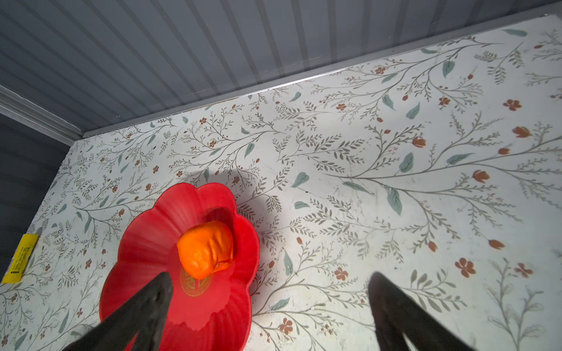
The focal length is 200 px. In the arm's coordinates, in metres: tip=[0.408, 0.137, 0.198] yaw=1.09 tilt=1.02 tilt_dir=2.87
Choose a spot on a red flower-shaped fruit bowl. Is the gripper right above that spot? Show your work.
Red flower-shaped fruit bowl: pixel (209, 312)
Where the gripper would land: (317, 286)
Offset right in the image ≈ -0.154 m
Offset up in the image ≈ -0.027 m
Image right, in the arm's axes = (cos(yaw), sin(yaw)) = (cos(1.09), sin(1.09)) = (0.462, 0.887)
Image up, in the arm's axes = (-sin(yaw), cos(yaw)) = (-0.887, 0.462)
Move = offset right × image right + offset up × image up = -0.154 × (0.462, 0.887) + (-0.027) × (-0.887, 0.462) = (-0.047, -0.149) m
Goal = tip + move = (0.408, 0.137) + (-0.047, -0.149) = (0.361, -0.012) m
Length of the move = √((-0.047)² + (-0.149)²) = 0.156 m
Lined up (within 0.02 m)? 0.156 ≥ 0.02, so no
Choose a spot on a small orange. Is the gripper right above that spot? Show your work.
Small orange: pixel (205, 245)
Where the gripper would land: (317, 286)
Offset right in the image ≈ -0.126 m
Offset up in the image ≈ 0.045 m
Image right, in the arm's axes = (cos(yaw), sin(yaw)) = (cos(1.09), sin(1.09)) = (0.462, 0.887)
Image up, in the arm's axes = (-sin(yaw), cos(yaw)) = (-0.887, 0.462)
Move = offset right × image right + offset up × image up = -0.126 × (0.462, 0.887) + 0.045 × (-0.887, 0.462) = (-0.098, -0.091) m
Goal = tip + move = (0.408, 0.137) + (-0.098, -0.091) = (0.310, 0.046) m
Length of the move = √((-0.098)² + (-0.091)²) = 0.134 m
Lined up (within 0.02 m)? 0.134 ≥ 0.02, so no
